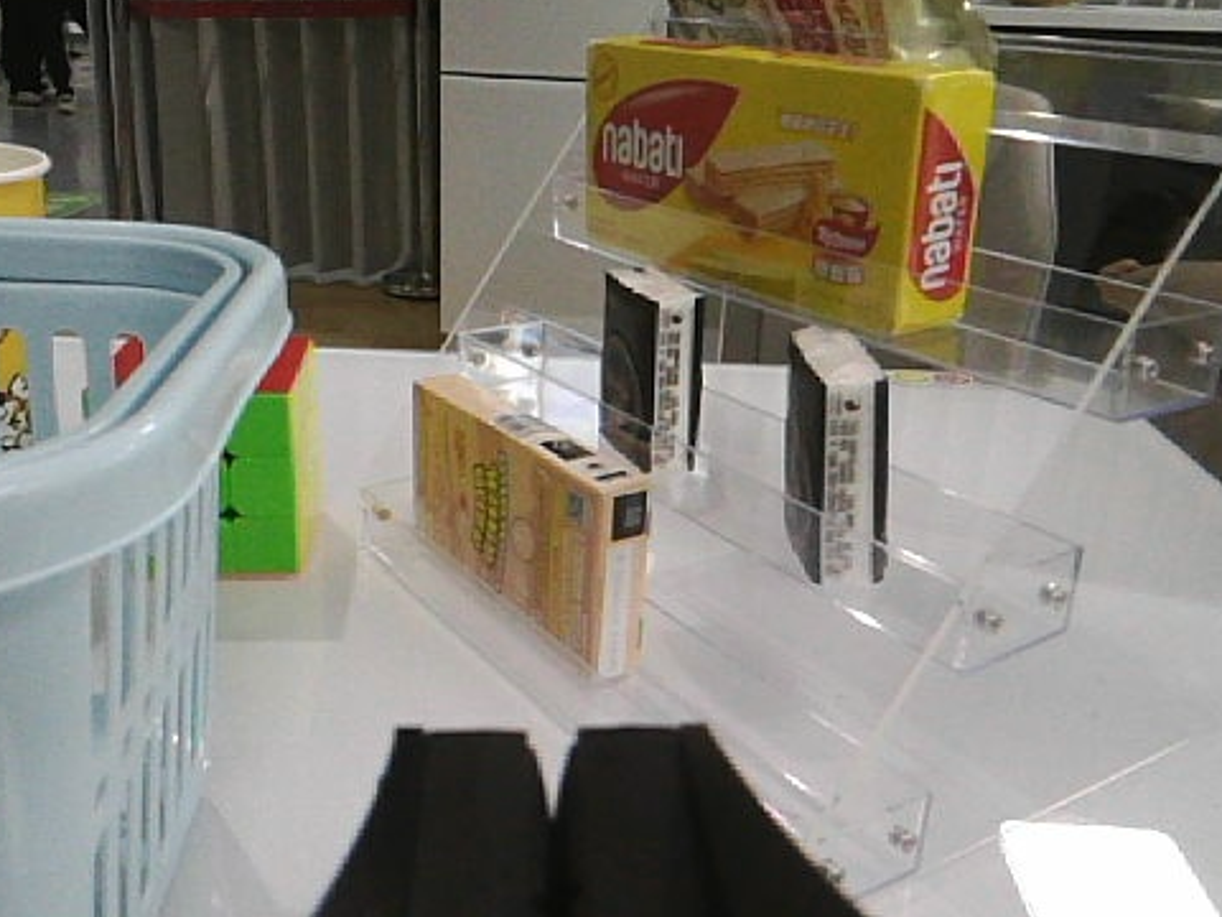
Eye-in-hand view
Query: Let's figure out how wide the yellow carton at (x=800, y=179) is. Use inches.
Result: about 3.7 inches
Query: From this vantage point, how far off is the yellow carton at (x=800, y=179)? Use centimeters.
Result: about 47.4 centimeters
